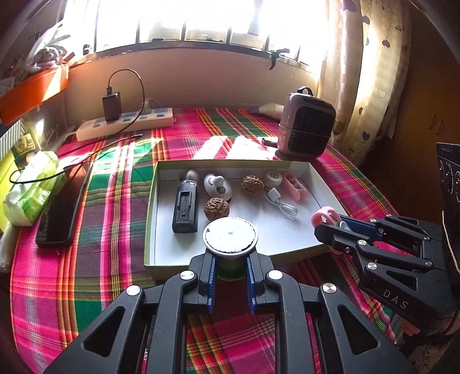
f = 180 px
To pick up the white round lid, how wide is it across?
about 3.3 cm
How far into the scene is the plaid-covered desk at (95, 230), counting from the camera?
about 16.9 cm
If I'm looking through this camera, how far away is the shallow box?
about 16.4 cm
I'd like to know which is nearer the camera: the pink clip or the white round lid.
the white round lid
